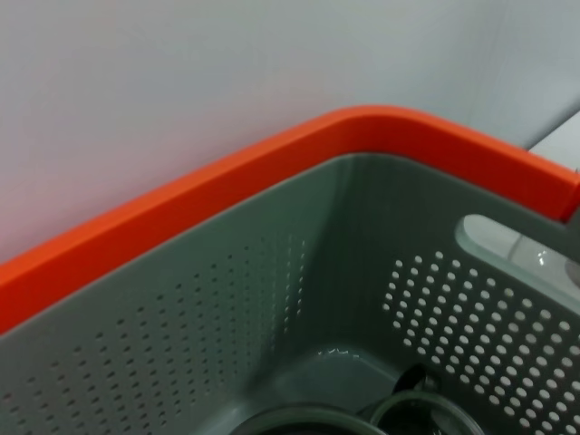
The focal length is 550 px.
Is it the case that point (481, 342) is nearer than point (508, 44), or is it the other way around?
point (481, 342)

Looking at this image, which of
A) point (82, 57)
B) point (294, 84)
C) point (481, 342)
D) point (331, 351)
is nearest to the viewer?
point (82, 57)

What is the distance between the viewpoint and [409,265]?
0.319 metres

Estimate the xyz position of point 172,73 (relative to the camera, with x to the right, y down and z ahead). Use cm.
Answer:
(-4.4, -5.8, 21.9)

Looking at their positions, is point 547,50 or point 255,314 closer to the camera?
point 255,314

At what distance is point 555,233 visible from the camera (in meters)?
0.254

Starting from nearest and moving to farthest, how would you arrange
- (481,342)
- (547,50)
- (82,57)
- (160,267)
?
(82,57)
(160,267)
(481,342)
(547,50)

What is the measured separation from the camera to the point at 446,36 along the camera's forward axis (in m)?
0.350

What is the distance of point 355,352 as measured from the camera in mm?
382

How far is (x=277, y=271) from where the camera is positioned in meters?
0.303

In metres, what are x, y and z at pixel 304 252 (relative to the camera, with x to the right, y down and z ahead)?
(0.011, 0.018, 0.311)

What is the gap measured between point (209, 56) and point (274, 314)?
6.32 inches

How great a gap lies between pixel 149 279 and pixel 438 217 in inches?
5.99

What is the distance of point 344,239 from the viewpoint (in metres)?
0.321

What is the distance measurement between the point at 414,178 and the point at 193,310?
0.130 m

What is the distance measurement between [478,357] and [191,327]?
169 millimetres

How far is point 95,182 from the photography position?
0.221 meters

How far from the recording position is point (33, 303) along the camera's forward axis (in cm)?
19.6

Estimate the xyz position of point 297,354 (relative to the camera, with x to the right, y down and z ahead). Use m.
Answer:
(0.009, 0.091, 0.375)

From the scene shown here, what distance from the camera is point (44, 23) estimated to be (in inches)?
6.91

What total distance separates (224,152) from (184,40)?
6.1 centimetres

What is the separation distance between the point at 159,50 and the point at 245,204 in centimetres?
7.7

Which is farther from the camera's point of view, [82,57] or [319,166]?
[319,166]
